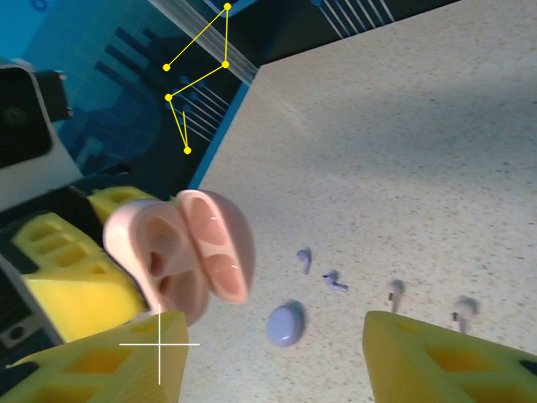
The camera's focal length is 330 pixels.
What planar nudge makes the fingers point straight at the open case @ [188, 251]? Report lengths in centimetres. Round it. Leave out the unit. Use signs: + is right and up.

[-3, 0]

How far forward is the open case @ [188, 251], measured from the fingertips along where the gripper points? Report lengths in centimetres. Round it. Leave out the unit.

3

